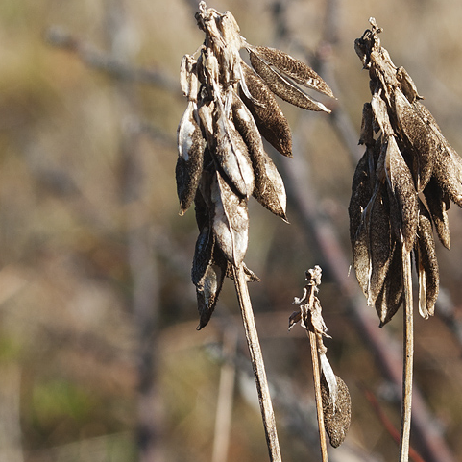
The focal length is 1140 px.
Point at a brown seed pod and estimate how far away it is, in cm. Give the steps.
Location: (259, 161)
Opposite edges: (233, 92), (283, 219)
Span in the image = √((283 − 233)² + (219 − 92)²) = 136 px
Physical span ≈ 2.3 cm
Depth = focal length × physical span / span in the image = 1140 × 2.3 / 136 = 19.3 cm
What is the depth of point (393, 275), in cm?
19.6
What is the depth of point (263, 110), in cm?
19.2
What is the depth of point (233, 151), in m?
0.186
